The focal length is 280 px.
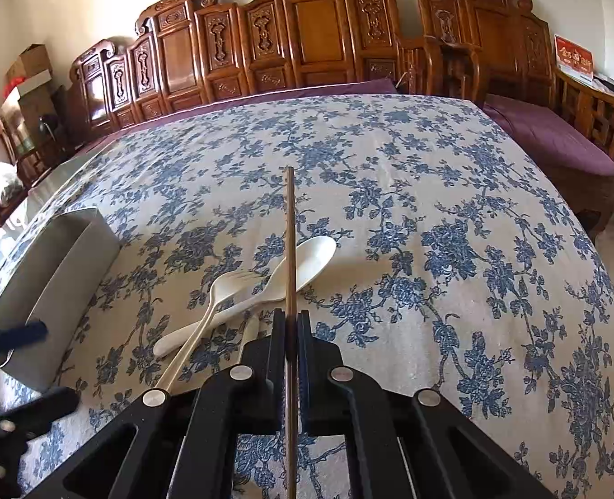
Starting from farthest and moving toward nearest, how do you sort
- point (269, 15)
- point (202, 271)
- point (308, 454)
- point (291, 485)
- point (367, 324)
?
point (269, 15)
point (202, 271)
point (367, 324)
point (308, 454)
point (291, 485)

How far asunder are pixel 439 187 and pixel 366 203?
88mm

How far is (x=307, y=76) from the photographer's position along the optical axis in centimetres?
104.5

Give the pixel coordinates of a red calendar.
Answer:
[573,58]

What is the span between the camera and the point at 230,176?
13.08 inches

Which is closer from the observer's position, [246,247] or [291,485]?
[291,485]

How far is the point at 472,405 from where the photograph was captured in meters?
0.124

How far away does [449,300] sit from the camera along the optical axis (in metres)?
0.178

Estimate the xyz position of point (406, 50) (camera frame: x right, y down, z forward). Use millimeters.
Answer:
(362, -698, 752)

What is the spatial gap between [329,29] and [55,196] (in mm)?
1168

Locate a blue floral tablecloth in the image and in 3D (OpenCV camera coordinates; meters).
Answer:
(450, 198), at (0.147, -0.052, 0.255)

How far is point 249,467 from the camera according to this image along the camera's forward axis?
0.118 metres

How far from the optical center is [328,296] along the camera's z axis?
19.6cm

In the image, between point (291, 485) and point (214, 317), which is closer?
point (291, 485)

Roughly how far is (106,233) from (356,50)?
1.159m

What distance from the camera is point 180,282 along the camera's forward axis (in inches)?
8.77

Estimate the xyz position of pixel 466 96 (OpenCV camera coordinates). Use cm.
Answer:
(46.6, -43.8, 61.9)

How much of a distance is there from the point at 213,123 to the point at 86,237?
406mm

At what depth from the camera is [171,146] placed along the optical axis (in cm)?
47.4
